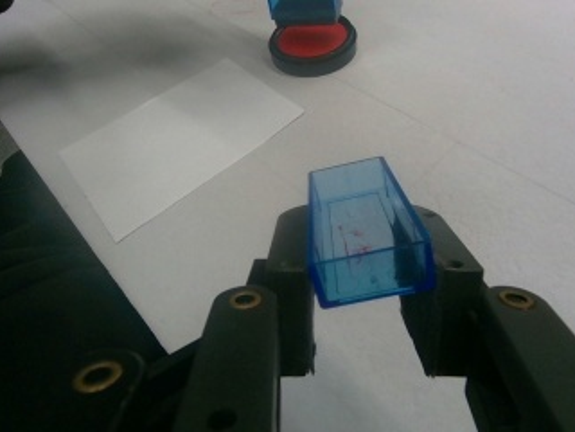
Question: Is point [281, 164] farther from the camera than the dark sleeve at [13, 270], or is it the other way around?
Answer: point [281, 164]

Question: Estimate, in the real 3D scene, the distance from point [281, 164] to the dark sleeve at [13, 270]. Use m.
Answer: 0.15

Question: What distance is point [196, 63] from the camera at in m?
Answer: 0.33

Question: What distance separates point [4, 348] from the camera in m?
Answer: 0.19

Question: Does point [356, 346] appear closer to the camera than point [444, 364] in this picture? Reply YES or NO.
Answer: NO.

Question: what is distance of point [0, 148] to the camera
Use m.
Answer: 1.18

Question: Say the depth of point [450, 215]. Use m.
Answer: 0.21

